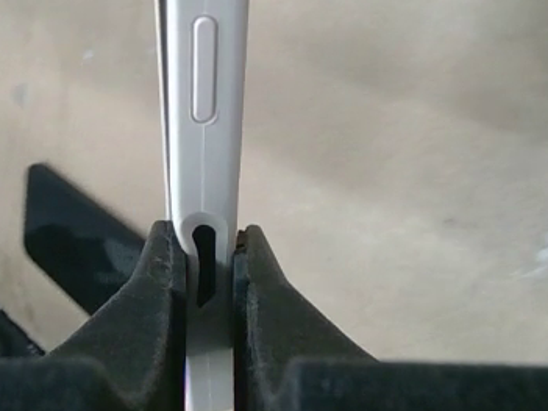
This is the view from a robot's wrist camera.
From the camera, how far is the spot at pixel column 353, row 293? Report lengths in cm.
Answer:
Its depth is about 28.8 cm.
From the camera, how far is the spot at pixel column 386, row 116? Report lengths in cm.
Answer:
Its depth is about 25.8 cm.
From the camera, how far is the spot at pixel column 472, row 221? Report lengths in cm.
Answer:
Its depth is about 24.6 cm.
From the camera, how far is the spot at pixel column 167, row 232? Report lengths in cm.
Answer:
Its depth is about 12.6 cm.
